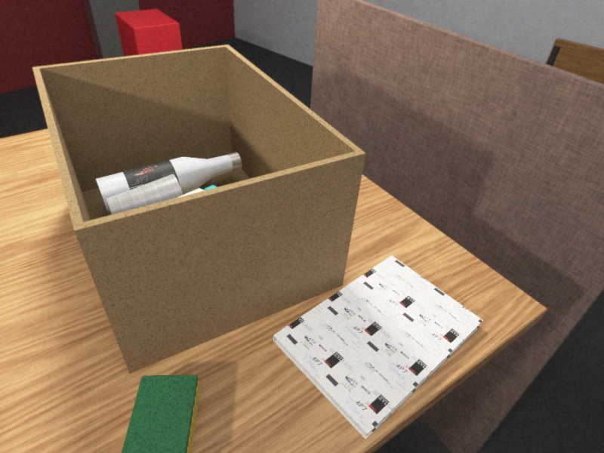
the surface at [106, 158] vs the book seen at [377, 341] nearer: the book seen at [377, 341]
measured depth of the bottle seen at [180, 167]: 68 centimeters
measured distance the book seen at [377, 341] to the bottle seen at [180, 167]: 41 centimeters
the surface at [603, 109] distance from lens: 67 centimeters
